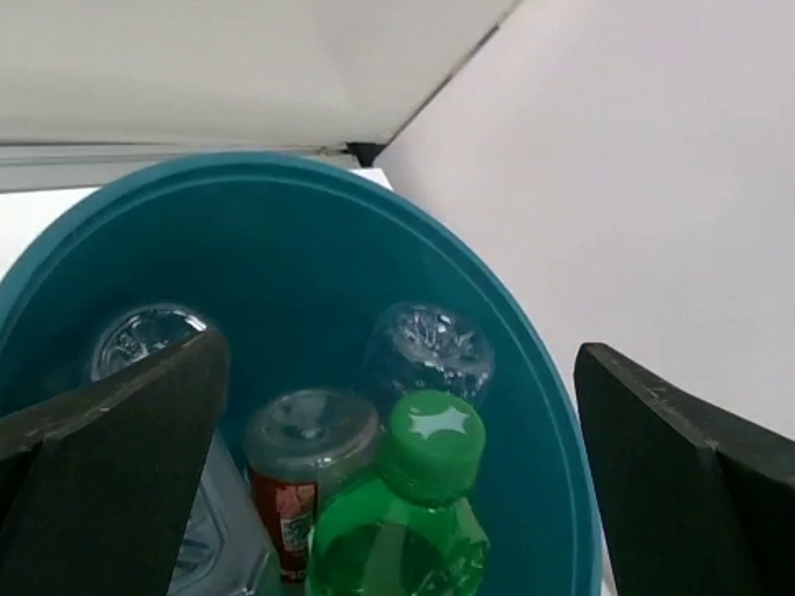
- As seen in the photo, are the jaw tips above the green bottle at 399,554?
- Yes.
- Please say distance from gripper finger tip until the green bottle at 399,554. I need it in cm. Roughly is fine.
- I estimate 8 centimetres.
